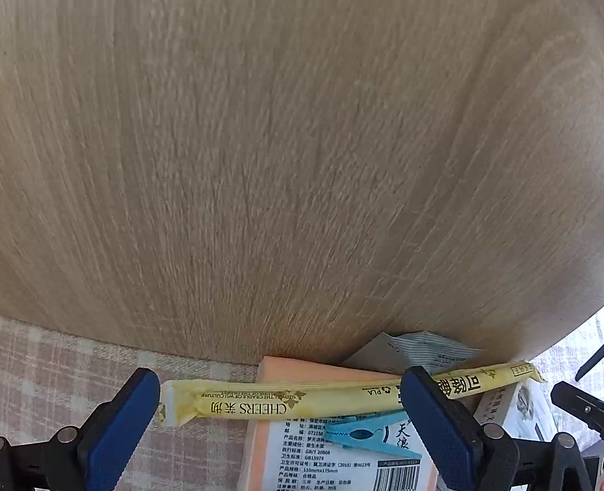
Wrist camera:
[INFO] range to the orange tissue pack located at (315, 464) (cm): 14.8
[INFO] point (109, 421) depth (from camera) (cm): 6.2
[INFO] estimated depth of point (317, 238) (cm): 11.2
